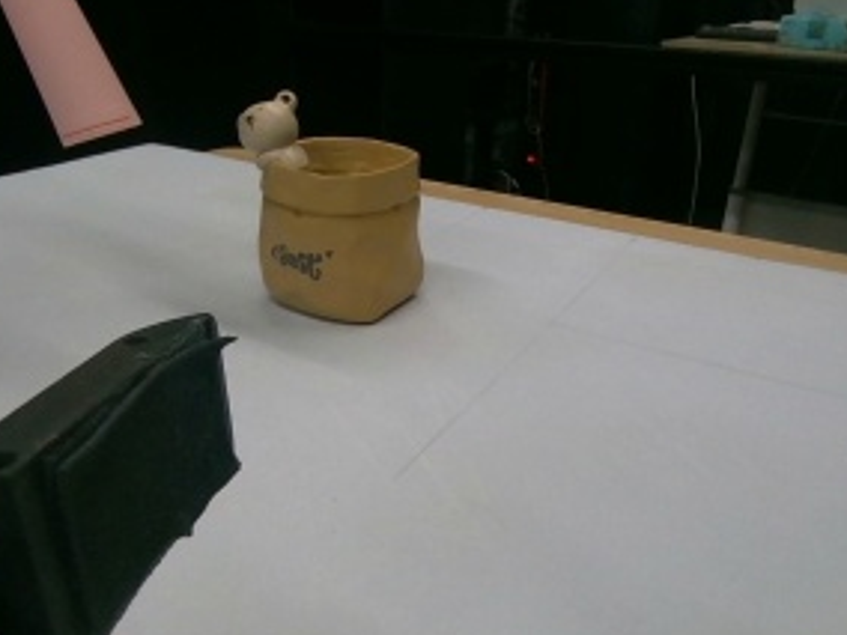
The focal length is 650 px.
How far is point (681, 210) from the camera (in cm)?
175.4
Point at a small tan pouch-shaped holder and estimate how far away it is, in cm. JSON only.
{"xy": [341, 248], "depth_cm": 30.4}
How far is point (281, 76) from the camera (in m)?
1.50
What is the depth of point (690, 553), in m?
0.20
